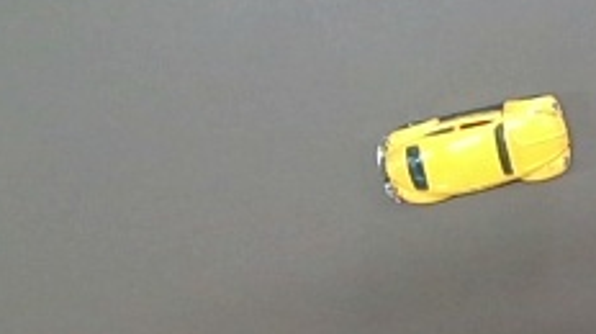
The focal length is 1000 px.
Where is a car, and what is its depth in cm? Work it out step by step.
Pixel: (476, 152)
Edge pixels: (382, 170), (569, 133)
Size in the image = sqrt((569 - 382)**2 + (170 - 133)**2) = 191 px
Physical size ~ 10.6 cm
Distance from the camera = focal length * physical size / size in the image = 1000 * 10.6 / 191 = 55.5 cm
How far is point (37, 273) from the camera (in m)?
0.60
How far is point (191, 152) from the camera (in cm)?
59.0
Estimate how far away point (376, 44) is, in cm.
57.9
